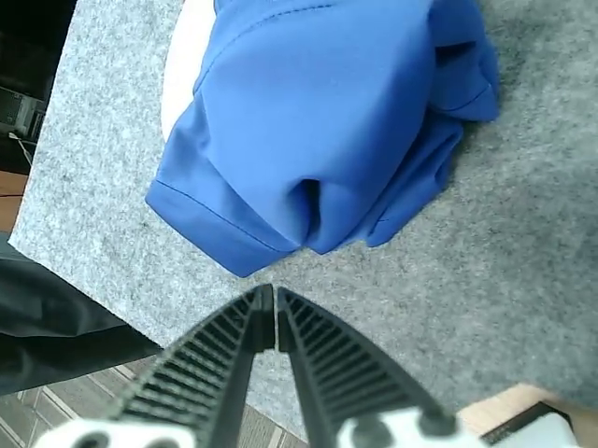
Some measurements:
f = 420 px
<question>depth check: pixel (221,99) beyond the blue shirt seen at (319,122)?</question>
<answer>Yes</answer>
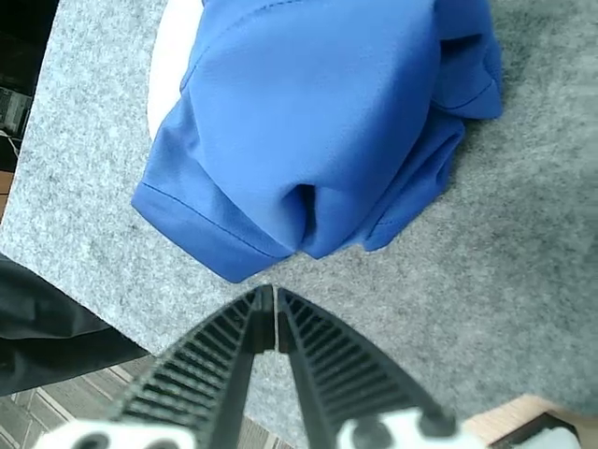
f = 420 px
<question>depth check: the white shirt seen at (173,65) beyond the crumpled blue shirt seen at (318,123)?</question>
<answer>Yes</answer>
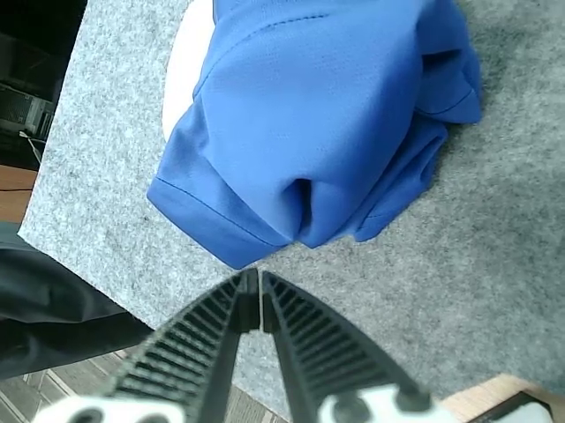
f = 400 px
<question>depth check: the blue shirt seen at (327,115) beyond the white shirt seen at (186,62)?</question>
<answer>No</answer>
